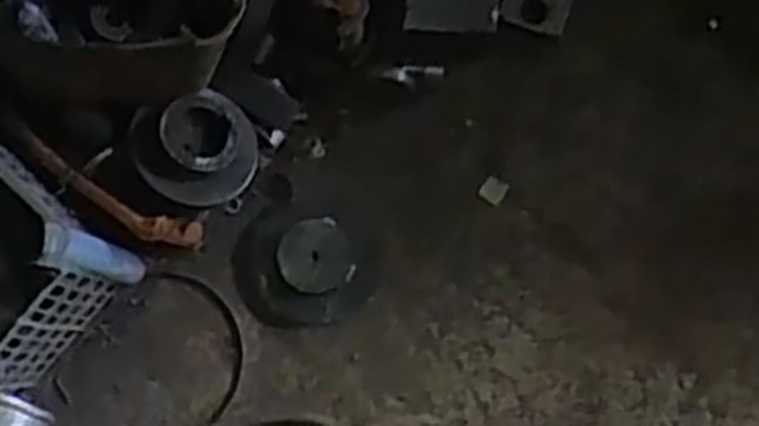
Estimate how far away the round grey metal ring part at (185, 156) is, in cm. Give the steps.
Edges: (126, 147), (258, 147)
Real size ≈ 14.1 cm
Size in the image = 258 - 126 = 132 px
Focal length ≈ 1020 px
Distance from the camera = focal length * real size / size in the image = 1020 * 14.1 / 132 = 109.0 cm
